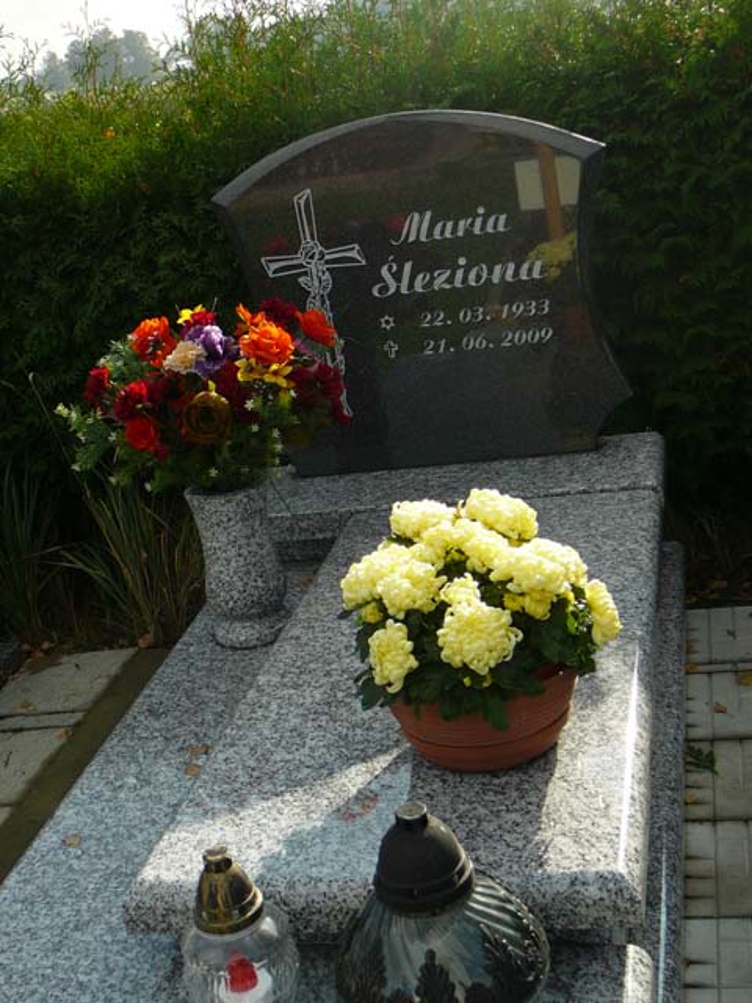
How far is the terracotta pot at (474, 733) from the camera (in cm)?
194.4
